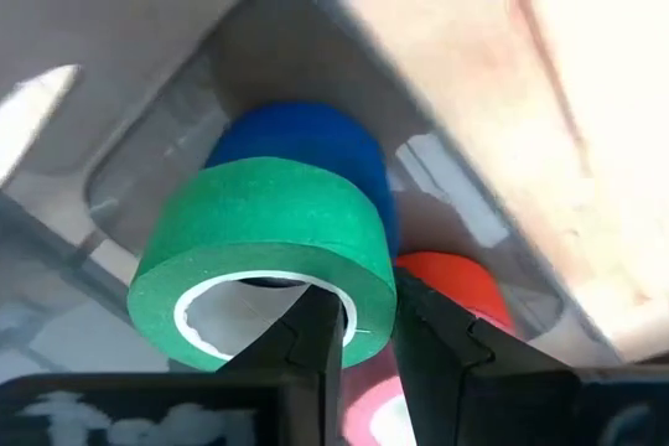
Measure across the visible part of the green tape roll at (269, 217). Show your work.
Actual size ≈ 5.3 cm
Edges: (139, 266), (388, 259)
Apparent size = √((388 − 139)² + (266 − 259)²) = 249 px
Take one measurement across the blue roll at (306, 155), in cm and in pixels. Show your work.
Actual size ≈ 5.3 cm
Edges: (235, 121), (391, 196)
Apparent size = √((391 − 235)² + (196 − 121)²) = 173 px
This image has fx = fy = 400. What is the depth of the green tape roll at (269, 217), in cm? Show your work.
Distance = focal length × actual size / apparent size = 400 × 5.3 / 249 = 8.5 cm
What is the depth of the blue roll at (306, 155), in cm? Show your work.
Distance = focal length × actual size / apparent size = 400 × 5.3 / 173 = 12.3 cm
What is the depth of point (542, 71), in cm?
11.4
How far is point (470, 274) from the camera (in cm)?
14.6
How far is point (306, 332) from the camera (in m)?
0.07
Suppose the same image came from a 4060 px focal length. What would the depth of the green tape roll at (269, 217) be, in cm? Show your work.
Distance = focal length × actual size / apparent size = 4060 × 5.3 / 249 = 86.4 cm
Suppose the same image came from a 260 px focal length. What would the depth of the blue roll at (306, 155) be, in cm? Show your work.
Distance = focal length × actual size / apparent size = 260 × 5.3 / 173 = 8.0 cm
